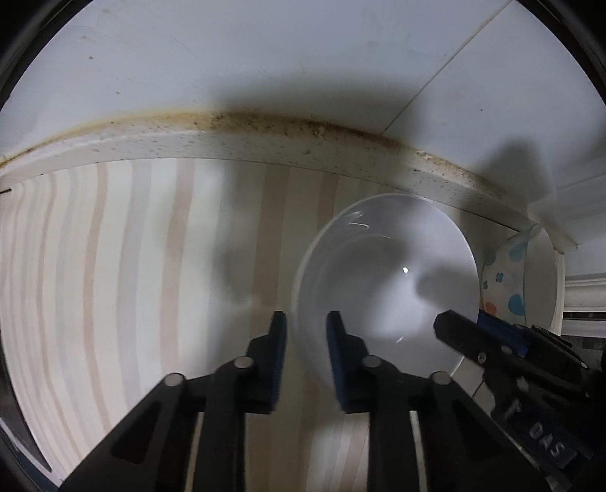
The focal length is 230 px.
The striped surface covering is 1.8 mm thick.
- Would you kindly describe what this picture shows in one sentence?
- A black gripper is held over a plain white bowl on a striped surface, with a spotted cup or bowl off to the right and a pale wall with a stained edge behind.
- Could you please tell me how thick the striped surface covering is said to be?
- The striped surface covering is 1.8 mm thick.
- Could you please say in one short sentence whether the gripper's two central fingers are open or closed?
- The two fingers are open, with a gap between them.
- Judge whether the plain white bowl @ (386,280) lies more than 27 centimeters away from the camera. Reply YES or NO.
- NO
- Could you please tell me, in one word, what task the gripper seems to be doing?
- Grasping
